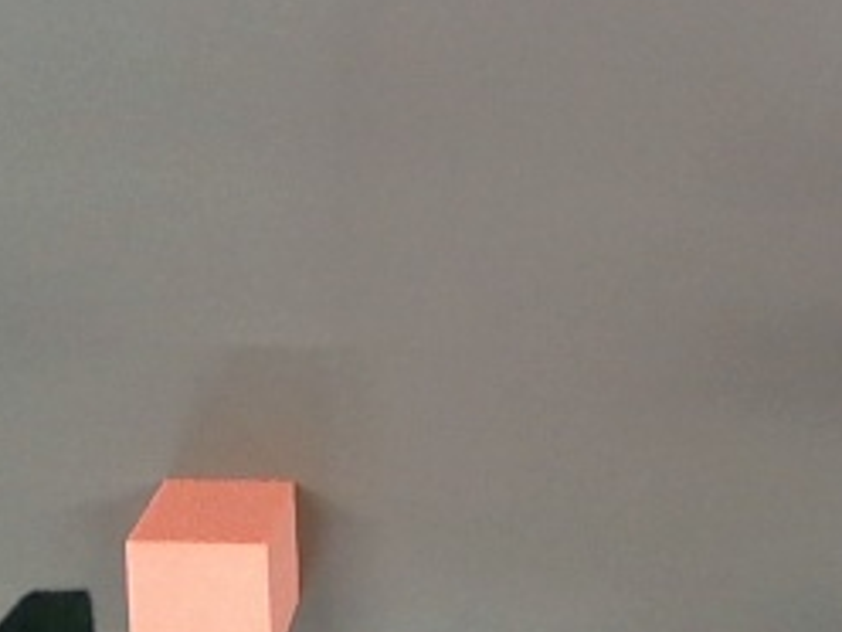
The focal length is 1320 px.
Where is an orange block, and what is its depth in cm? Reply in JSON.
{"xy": [215, 582], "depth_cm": 55.3}
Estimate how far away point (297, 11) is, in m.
0.56
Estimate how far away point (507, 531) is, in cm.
61.2
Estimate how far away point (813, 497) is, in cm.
61.2
